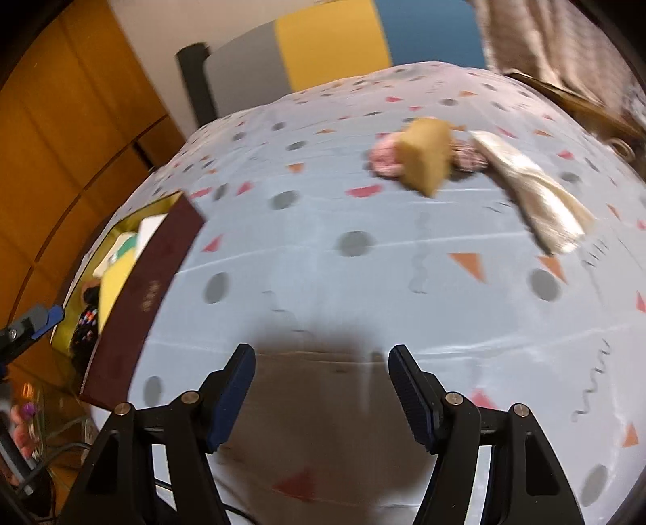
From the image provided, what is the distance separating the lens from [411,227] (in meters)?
0.204

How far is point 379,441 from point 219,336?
14.1 cm

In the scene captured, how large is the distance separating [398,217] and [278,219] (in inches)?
4.64

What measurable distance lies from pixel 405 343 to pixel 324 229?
0.127 meters

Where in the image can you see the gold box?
(133, 259)

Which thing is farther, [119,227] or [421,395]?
[119,227]

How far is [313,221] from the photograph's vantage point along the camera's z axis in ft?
0.767

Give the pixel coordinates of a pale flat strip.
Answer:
(537, 198)

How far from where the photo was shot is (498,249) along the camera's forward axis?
16.6 centimetres

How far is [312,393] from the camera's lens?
5.60 inches

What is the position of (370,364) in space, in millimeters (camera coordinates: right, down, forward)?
(30, 50, 145)

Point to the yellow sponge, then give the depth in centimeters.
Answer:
(113, 283), 22.0 centimeters

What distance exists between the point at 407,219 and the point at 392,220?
13 mm

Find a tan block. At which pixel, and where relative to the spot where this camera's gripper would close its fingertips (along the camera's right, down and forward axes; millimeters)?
(426, 158), offset (95, -149, 62)

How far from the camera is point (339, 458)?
11.5cm

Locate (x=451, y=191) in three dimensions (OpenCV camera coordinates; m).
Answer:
(0.133, -0.092, 0.217)

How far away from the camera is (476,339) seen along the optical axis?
0.134 m

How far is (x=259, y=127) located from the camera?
1.641ft

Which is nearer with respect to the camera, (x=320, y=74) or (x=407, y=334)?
(x=407, y=334)

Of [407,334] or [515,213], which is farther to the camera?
[515,213]

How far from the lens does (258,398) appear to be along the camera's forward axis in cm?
14.8
